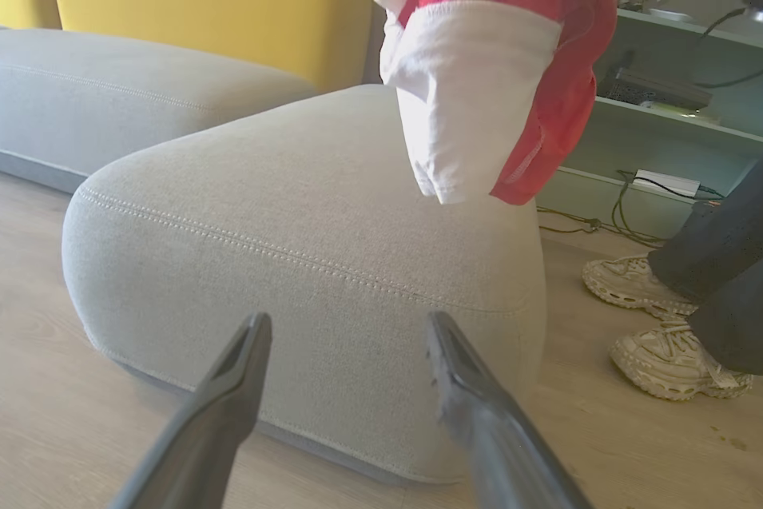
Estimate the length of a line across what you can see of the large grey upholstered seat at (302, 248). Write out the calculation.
Physical span: about 51.3 cm
Edges: (118, 161), (539, 360)
Apparent span = sqrt((539 - 118)^2 + (360 - 161)^2) = 466 px
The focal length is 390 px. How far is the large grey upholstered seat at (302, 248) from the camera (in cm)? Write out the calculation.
Distance from the camera = focal length * physical span / apparent span = 390 * 51.3 / 466 = 42.9 cm
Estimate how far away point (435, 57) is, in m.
0.224
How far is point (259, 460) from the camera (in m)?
0.553
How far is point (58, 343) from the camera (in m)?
0.667
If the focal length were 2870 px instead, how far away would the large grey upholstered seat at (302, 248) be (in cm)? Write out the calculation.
Distance from the camera = focal length * physical span / apparent span = 2870 * 51.3 / 466 = 315.9 cm
